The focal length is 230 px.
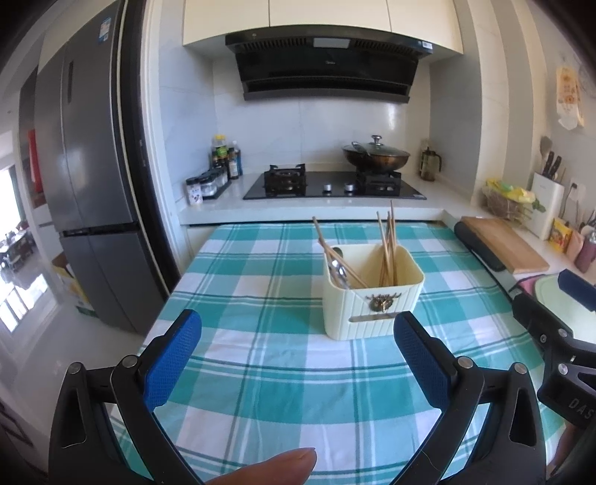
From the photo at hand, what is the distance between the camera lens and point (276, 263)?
1.985ft

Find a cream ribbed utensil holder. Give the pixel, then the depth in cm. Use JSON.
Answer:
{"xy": [373, 302], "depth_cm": 33.1}

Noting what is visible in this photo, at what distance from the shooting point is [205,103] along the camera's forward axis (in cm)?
96.0

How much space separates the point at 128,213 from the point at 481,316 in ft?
3.92

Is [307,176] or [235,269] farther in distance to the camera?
[307,176]

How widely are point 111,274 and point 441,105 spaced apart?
200.5cm

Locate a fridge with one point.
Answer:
[89,187]

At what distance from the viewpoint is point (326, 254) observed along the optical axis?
15.98 inches

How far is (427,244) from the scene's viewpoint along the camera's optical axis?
2.135 ft

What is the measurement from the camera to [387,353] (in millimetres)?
350

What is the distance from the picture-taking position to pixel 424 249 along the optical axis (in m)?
0.62

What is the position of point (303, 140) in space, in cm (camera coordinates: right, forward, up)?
(4.4, 119.3, 59.5)

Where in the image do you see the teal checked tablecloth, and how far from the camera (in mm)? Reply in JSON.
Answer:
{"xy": [261, 373], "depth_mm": 334}

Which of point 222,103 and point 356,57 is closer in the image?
point 356,57

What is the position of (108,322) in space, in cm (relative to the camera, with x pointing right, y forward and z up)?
(-137.4, 119.7, -55.5)

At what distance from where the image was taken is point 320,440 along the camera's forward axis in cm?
23.2

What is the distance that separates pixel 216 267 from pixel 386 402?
51.4cm

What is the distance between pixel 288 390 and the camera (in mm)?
307

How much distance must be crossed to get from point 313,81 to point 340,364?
117.0cm

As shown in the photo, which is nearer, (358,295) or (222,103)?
(358,295)
